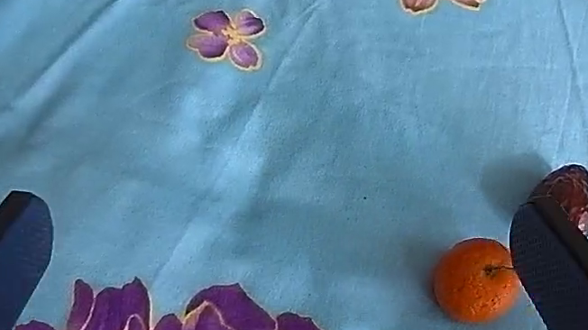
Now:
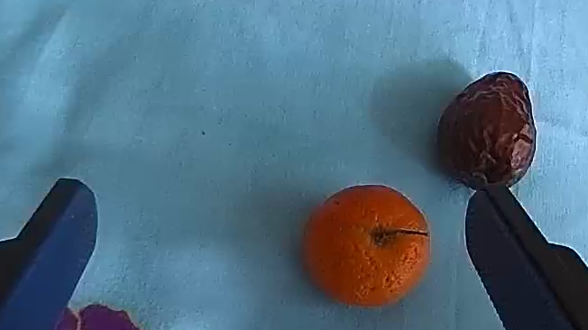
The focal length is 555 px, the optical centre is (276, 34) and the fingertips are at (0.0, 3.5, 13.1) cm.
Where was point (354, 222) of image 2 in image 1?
[473, 260]
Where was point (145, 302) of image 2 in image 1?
[324, 312]
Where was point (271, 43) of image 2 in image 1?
[411, 136]
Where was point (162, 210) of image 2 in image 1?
[335, 250]
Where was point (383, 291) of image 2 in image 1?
[489, 309]
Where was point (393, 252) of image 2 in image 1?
[498, 281]
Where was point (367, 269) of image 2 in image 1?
[480, 292]
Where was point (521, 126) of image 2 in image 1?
[586, 203]
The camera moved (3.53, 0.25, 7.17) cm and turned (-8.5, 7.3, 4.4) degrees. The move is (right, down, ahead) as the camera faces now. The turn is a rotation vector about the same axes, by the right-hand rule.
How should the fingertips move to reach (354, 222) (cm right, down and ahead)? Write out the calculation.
Match in image 1: (473, 260)
Lens distortion: too large to triangulate
Estimated depth ≈ 14.2 cm
Right of the camera ≈ 2.1 cm
Down from the camera ≈ 5.0 cm
From the fingertips = (right, down, depth) - fingertips = (2.1, 5.0, 14.2) - (0.0, 3.5, 13.1) = (2.1, 1.5, 1.1) cm
Would closing now pinch that exact spot? maybe
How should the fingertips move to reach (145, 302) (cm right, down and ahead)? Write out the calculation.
Match in image 1: (324, 312)
Lens distortion: too large to triangulate
Estimated depth ≈ 13.6 cm
Right of the camera ≈ -3.6 cm
Down from the camera ≈ 7.3 cm
From the fingertips = (right, down, depth) - fingertips = (-3.6, 7.3, 13.6) - (0.0, 3.5, 13.1) = (-3.6, 3.8, 0.5) cm
Would closing now pinch that exact spot? no
